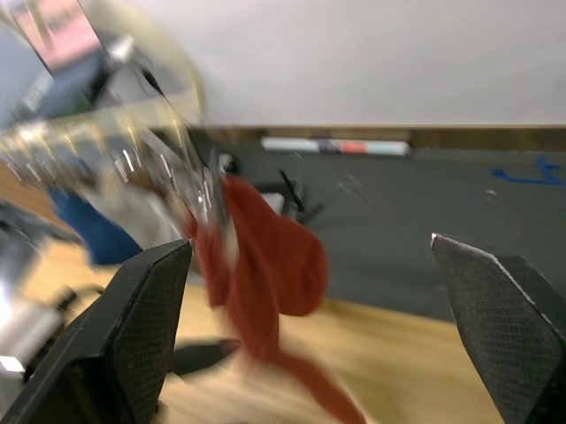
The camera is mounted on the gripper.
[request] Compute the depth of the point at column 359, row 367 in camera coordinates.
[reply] Maybe 318 mm.
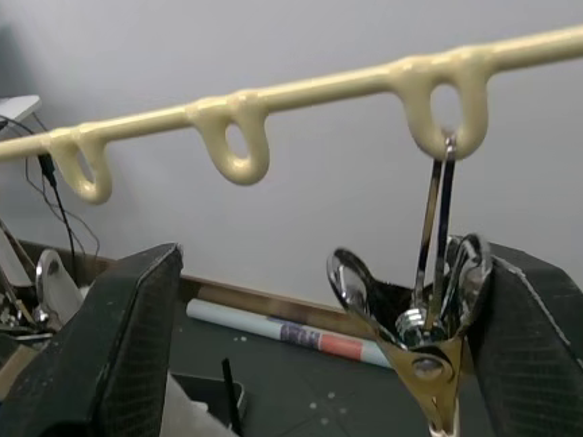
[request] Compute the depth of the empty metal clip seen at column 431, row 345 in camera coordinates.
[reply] Maybe 94 mm.
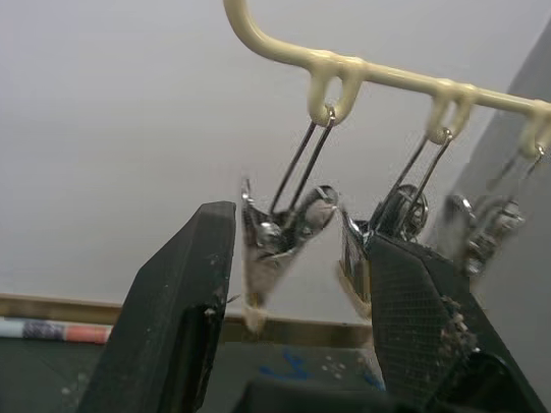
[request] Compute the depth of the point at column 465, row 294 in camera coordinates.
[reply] Maybe 73 mm.
